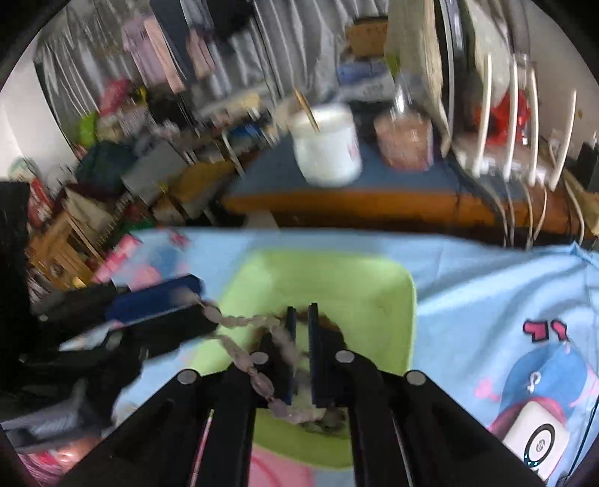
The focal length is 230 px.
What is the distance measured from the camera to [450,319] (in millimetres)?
182

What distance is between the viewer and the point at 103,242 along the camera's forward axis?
3.807 ft

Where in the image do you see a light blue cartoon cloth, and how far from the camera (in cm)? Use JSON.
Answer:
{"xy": [486, 284], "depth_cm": 18.2}

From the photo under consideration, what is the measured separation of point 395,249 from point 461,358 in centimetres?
14.8

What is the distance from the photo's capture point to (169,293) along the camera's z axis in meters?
0.109

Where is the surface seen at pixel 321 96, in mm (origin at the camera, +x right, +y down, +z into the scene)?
(130, -987, 1169)

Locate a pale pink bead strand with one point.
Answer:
(239, 321)

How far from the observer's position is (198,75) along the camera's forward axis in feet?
3.514

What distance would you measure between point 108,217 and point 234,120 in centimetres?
115.9

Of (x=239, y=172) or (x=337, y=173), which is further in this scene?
(x=239, y=172)

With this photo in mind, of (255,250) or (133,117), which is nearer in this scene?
(255,250)

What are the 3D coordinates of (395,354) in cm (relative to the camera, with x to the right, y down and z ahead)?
(7.2, 7.4, 15.2)

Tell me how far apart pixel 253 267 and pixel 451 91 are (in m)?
0.320

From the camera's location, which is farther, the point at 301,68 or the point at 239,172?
the point at 239,172

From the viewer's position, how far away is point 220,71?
126.2cm

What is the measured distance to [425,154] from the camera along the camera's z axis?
10.03 inches

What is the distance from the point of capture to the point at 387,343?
0.179 m

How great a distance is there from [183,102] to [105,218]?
4.008 feet

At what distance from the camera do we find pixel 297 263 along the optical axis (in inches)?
9.02
